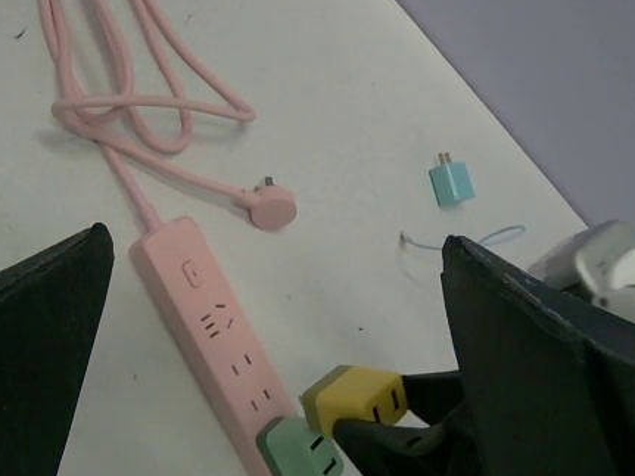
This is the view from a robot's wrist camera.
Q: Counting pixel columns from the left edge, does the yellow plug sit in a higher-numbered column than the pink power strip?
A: Yes
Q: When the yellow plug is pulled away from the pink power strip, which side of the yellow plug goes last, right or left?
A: Left
